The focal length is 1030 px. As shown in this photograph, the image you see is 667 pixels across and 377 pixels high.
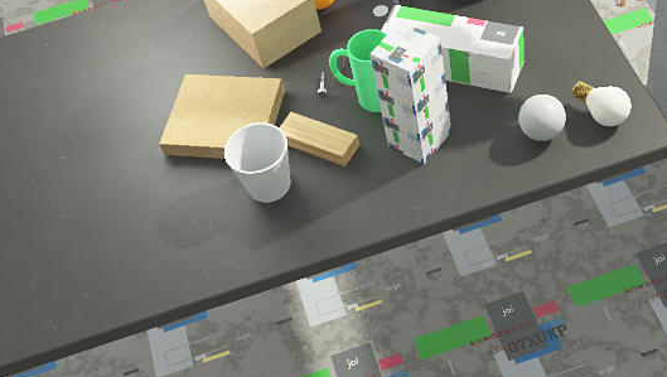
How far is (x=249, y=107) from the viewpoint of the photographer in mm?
1591

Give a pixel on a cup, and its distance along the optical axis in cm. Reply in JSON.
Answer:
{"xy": [259, 155], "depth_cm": 152.5}

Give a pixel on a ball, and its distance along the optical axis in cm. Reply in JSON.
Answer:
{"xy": [542, 117], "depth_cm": 144.2}

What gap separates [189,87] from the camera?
1637mm

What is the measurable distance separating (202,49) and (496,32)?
497 millimetres

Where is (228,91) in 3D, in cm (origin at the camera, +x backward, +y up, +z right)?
(-161.8, 15.1, -16.3)

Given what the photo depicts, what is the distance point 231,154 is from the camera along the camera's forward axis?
1.481 meters

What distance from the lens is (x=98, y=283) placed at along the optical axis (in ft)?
4.843

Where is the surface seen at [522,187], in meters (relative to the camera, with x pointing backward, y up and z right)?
(-1.449, 0.002, 0.268)

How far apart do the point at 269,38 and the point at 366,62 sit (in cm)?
21.6

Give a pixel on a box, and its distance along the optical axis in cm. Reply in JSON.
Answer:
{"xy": [260, 6], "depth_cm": 164.5}

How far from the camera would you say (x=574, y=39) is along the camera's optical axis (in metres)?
1.598

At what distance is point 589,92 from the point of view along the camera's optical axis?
1479 millimetres

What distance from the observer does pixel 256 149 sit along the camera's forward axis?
1.516 metres

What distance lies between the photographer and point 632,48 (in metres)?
2.505
